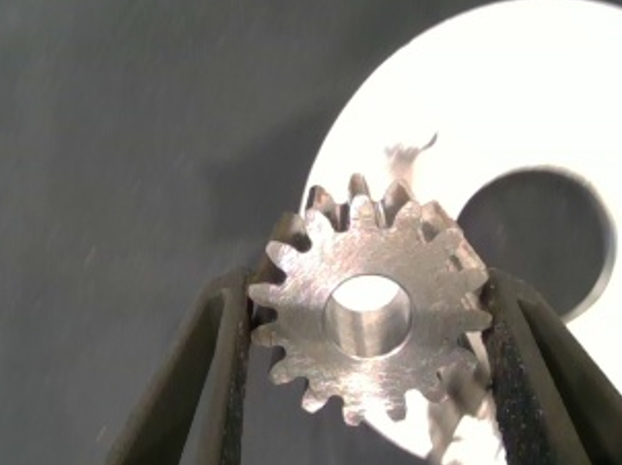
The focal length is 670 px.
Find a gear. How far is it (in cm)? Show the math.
Position in the image: (371, 282)
Opposite edges: (282, 383), (453, 223)
Size in pixels = √((453 - 282)² + (383 - 223)²) = 234 px
Physical size ≈ 4.0 cm
Distance = focal length × physical size / size in pixels = 670 × 4.0 / 234 = 11.5 cm
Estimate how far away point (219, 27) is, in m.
0.184
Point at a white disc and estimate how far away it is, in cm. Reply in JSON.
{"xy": [548, 83], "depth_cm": 18.3}
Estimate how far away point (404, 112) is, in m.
0.186
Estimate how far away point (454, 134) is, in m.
0.188
